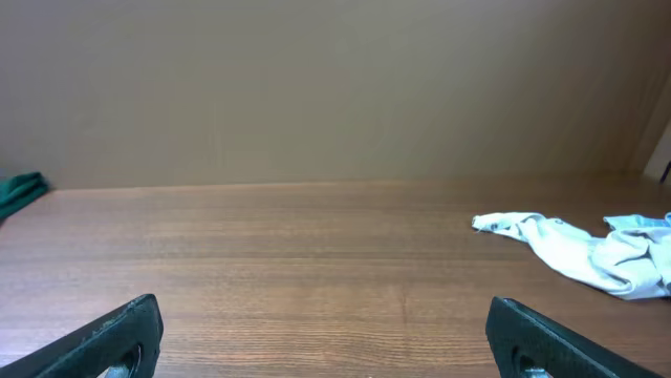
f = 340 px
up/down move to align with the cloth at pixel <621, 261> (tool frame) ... Down by 15.0 cm.
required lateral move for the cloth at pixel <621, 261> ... Right.
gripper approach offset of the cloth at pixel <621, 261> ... 22.4 cm.
